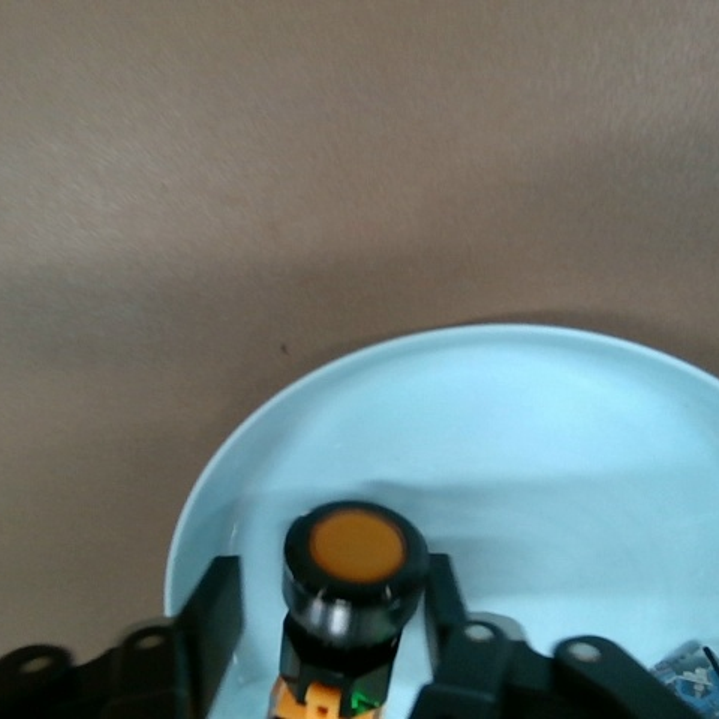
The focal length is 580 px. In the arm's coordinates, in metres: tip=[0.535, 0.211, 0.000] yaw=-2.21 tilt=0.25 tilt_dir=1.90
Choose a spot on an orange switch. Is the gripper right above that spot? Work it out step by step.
Orange switch: pixel (352, 557)
Going straight down, the gripper lands at: (332, 585)
Offset right in the picture ≈ 0.010 m
Offset up in the picture ≈ 0.024 m
Picture right, in the arm's axes = (cos(yaw), sin(yaw)) = (cos(-2.21), sin(-2.21)) = (-0.597, -0.803)
Picture up, in the arm's axes = (-sin(yaw), cos(yaw)) = (0.803, -0.597)
Move = offset right × picture right + offset up × picture up = 0.010 × (-0.597, -0.803) + 0.024 × (0.803, -0.597) = (0.013, -0.022) m
Target = tip + move = (0.535, 0.211) + (0.013, -0.022) = (0.548, 0.189) m
Distance to move = √(0.013² + (-0.022)²) = 0.026 m
Lined up (within 0.02 m)? 0.026 ≥ 0.02, so no
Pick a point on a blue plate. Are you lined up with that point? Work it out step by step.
Blue plate: pixel (604, 450)
Going straight down, the gripper lands at: (332, 585)
Offset right in the picture ≈ 0.070 m
Offset up in the picture ≈ 0.045 m
Picture right, in the arm's axes = (cos(yaw), sin(yaw)) = (cos(-2.21), sin(-2.21)) = (-0.597, -0.803)
Picture up, in the arm's axes = (-sin(yaw), cos(yaw)) = (0.803, -0.597)
Move = offset right × picture right + offset up × picture up = 0.070 × (-0.597, -0.803) + 0.045 × (0.803, -0.597) = (-0.006, -0.083) m
Target = tip + move = (0.535, 0.211) + (-0.006, -0.083) = (0.529, 0.128) m
Distance to move = √((-0.006)² + (-0.083)²) = 0.083 m
Lined up (within 0.02 m)? 0.083 ≥ 0.02, so no
